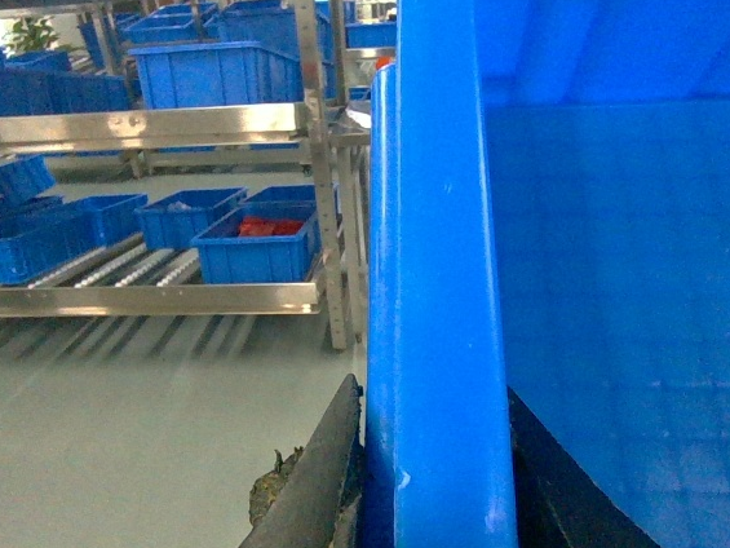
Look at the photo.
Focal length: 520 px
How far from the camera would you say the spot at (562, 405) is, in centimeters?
about 22.4 centimeters
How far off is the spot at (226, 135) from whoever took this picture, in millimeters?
about 1429 millimeters
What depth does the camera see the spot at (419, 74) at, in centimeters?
about 9.6 centimeters
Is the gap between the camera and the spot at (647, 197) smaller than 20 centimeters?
no
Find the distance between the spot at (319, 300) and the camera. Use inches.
about 65.7 inches
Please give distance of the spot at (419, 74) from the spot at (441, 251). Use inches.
about 1.4 inches
